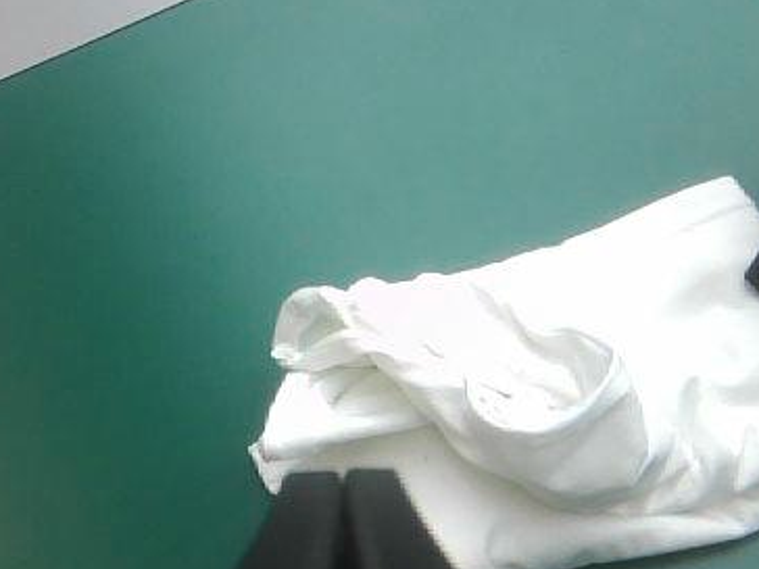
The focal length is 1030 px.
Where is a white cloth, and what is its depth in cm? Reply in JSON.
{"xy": [568, 459], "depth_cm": 41.8}
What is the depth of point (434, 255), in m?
0.549
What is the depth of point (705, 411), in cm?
47.7
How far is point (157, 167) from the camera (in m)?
0.614
